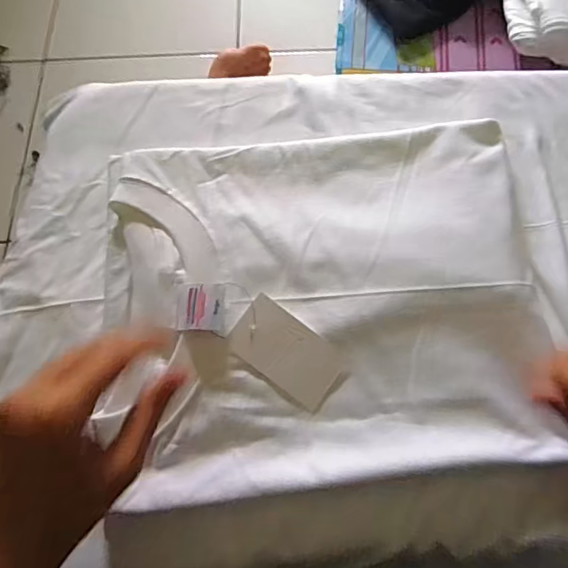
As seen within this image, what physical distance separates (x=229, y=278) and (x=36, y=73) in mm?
652

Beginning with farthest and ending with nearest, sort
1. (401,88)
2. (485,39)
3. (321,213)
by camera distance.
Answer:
(485,39), (401,88), (321,213)

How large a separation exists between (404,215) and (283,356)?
0.139 metres

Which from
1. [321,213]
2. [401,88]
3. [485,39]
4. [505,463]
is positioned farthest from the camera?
[485,39]

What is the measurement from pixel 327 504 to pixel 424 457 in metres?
0.072

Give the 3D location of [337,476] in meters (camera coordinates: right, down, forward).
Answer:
(0.037, 0.126, 0.370)

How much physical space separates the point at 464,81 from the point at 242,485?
37.4 cm

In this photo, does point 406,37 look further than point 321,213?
Yes

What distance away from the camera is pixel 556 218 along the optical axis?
417 mm

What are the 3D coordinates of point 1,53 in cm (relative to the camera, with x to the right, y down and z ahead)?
(-43.9, -36.4, 84.6)

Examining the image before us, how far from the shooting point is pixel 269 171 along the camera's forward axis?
1.415ft

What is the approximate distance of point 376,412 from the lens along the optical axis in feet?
1.255

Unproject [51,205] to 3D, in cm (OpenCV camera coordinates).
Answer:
(-18.7, -6.6, 45.0)

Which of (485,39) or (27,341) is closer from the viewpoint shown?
(27,341)

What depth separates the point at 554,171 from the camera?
431 mm

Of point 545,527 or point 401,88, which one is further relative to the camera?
point 401,88

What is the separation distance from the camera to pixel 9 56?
847 millimetres

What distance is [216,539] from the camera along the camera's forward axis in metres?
0.385

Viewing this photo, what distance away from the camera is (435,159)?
41.2 centimetres

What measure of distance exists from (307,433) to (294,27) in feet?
2.195

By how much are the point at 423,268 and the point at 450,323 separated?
4.4 cm

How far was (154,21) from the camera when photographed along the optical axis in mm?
947

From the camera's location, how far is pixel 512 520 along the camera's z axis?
1.202 feet
